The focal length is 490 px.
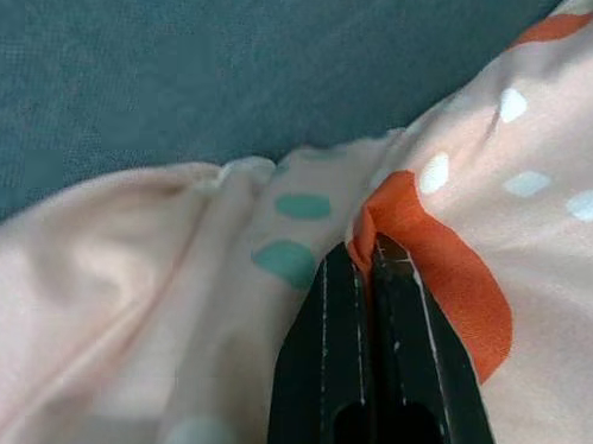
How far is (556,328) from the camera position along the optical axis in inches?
4.01

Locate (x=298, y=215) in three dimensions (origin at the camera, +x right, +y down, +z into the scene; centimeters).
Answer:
(0.1, -0.2, 11.2)

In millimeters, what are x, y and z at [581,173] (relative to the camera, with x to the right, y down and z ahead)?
(67, -11, 107)

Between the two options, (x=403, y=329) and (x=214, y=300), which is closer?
(x=403, y=329)

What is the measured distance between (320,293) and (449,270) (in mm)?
37

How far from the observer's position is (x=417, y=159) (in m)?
0.107

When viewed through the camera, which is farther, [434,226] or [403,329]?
[434,226]

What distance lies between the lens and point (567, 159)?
0.108 m

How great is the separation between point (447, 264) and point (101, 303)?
7.4cm

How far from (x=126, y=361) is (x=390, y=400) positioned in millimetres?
57

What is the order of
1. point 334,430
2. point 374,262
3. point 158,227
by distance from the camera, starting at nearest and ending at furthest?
point 334,430 → point 374,262 → point 158,227

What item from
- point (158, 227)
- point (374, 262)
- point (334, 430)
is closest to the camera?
point (334, 430)

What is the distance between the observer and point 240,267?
99mm

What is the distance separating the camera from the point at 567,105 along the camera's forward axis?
108mm

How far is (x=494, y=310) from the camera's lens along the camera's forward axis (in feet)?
0.329

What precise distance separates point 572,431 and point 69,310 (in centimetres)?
10.3

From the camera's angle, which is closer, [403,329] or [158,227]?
[403,329]

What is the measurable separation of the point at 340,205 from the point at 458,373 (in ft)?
0.171

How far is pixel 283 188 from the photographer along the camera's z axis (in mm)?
127

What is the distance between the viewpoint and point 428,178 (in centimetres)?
10.5

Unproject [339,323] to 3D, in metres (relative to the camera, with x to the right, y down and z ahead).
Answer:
(0.007, 0.015, 0.073)

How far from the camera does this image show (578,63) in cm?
10.8

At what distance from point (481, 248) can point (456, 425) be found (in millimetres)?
55
